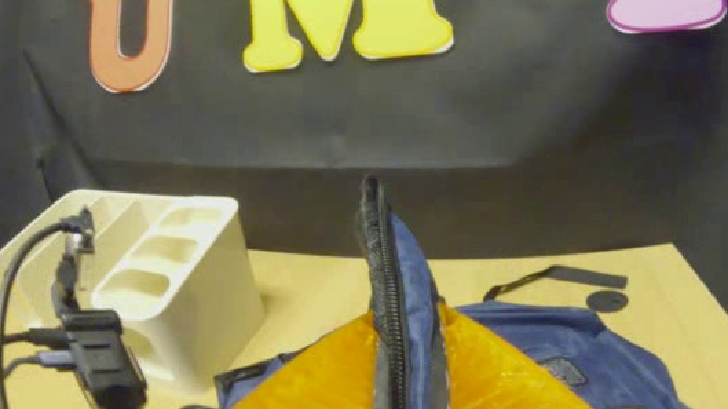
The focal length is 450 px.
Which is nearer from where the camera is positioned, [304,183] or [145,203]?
[145,203]

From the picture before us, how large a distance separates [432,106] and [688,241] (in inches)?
17.97

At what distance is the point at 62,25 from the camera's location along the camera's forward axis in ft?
2.725

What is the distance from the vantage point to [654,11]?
16.52 inches

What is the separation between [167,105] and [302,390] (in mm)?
803

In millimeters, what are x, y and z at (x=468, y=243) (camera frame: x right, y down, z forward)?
(158, 68, 677)

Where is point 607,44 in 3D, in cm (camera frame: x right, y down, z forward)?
(30.2, -21.8, 47.0)

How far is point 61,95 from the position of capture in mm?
883

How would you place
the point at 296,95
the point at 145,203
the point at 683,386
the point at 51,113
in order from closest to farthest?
the point at 683,386 → the point at 145,203 → the point at 296,95 → the point at 51,113

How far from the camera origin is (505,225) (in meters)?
0.642

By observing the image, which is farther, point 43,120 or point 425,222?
point 43,120

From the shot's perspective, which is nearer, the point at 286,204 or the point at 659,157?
the point at 659,157

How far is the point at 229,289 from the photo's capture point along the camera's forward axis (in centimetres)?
49.8

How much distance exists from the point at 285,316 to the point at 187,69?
50.6 centimetres

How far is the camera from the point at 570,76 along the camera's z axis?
50.8 centimetres

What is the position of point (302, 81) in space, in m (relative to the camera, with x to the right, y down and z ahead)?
(-0.096, -0.209, 0.662)

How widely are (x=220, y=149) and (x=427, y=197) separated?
1.212 feet

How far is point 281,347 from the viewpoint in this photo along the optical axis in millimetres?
532

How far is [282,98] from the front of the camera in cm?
68.3

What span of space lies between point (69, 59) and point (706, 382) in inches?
51.14

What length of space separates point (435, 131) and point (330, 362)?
1.740 feet

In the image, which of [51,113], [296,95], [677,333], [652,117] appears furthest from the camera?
[51,113]

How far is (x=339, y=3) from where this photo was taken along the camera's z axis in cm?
59.7
